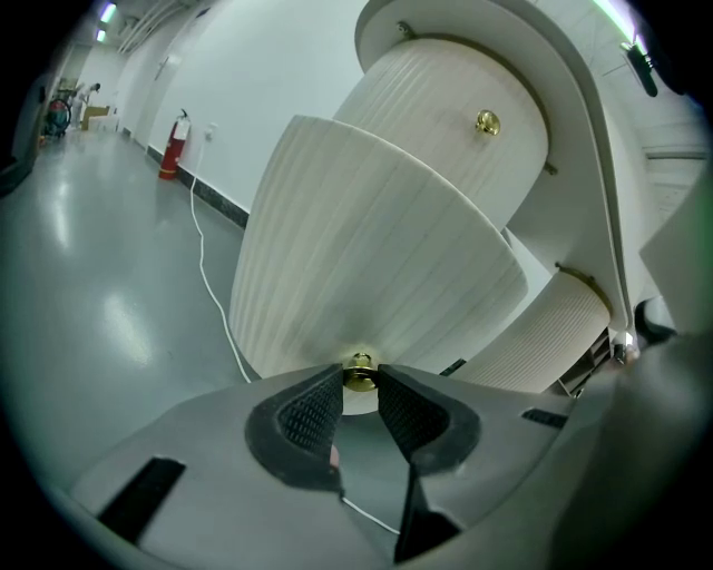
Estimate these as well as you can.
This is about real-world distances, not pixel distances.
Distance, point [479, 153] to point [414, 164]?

4.9 in

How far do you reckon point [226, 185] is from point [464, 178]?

44.2 in

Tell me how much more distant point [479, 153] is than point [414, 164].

1.8 in

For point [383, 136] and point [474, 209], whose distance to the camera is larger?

point [383, 136]

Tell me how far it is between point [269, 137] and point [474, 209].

38.6 in

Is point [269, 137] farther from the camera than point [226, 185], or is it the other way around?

point [226, 185]

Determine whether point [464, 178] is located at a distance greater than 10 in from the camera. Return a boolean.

false

